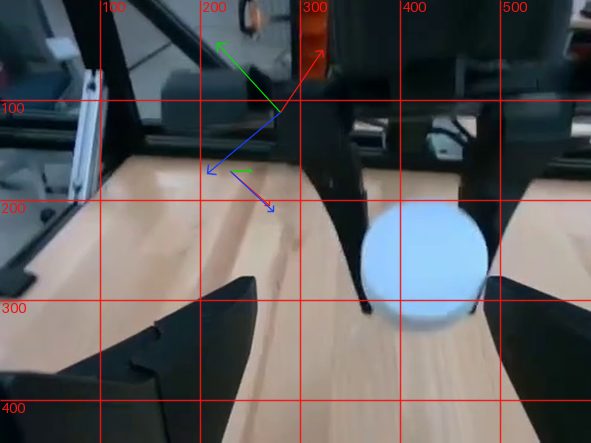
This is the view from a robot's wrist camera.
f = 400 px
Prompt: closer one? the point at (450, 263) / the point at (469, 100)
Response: the point at (450, 263)

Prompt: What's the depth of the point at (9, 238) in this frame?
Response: 66.5 in

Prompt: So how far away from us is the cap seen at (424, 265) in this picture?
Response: 4.3 in

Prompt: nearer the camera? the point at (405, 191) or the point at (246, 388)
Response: the point at (246, 388)

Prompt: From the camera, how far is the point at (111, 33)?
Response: 17.7 in

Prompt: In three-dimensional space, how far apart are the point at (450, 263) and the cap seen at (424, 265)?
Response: 0.3 in

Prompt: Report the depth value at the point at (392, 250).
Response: 4.4 in

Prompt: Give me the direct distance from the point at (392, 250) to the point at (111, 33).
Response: 18.1 in

